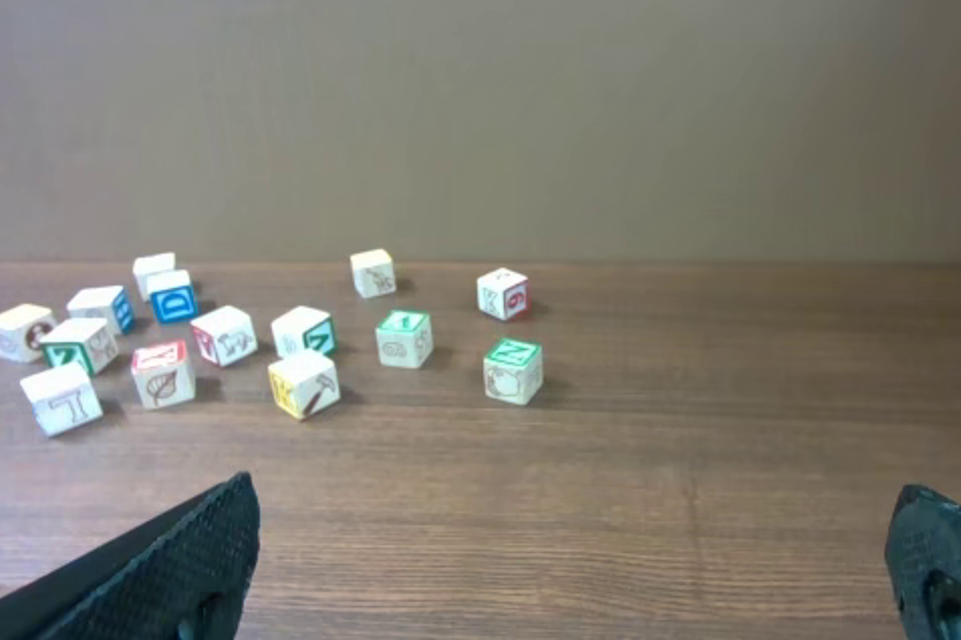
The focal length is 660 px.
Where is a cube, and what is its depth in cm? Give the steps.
Pixel: (23, 325)
Edges: (14, 309), (35, 359)
Apparent size = √((35 − 14)² + (359 − 309)²) = 54 px
Physical size ≈ 4.1 cm
Distance from the camera = focal length × physical size / apparent size = 660 × 4.1 / 54 = 50.1 cm
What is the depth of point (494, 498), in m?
0.353
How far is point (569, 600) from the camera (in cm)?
29.5
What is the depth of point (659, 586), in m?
0.302
